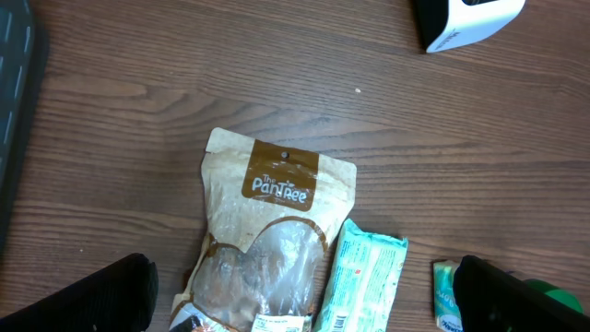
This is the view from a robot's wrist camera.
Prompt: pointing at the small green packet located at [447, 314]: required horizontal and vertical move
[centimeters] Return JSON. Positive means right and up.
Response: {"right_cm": 16.6, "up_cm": -21.7}

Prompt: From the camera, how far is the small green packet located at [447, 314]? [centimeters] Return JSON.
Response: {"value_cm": 32.5}

